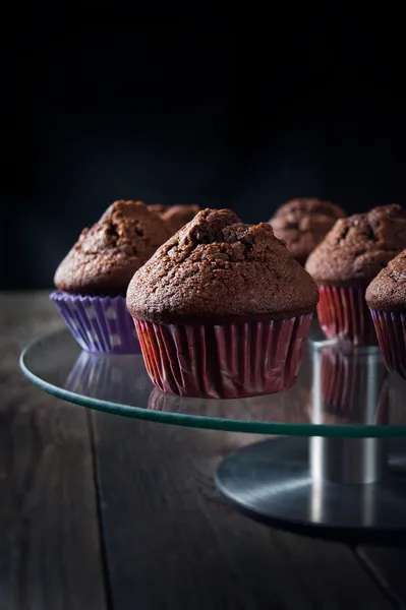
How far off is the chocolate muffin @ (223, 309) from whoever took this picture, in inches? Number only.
17.1
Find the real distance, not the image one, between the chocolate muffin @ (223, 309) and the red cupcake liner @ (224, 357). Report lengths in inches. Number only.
0.8
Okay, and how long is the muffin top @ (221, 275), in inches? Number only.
2.6
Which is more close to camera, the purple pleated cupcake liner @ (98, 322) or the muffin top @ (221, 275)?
muffin top
